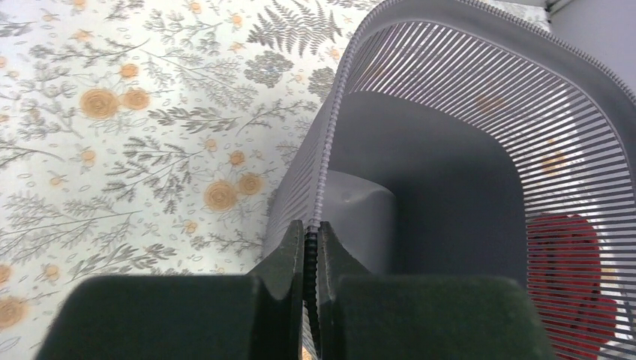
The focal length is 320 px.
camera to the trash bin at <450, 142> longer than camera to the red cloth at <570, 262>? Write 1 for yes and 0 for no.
1
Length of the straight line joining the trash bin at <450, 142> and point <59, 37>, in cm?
~47.0 cm
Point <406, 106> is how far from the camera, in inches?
~11.2 in
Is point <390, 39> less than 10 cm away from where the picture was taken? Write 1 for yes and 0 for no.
0
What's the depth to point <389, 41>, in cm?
~21.1 cm
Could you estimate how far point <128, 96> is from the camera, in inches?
~15.7 in
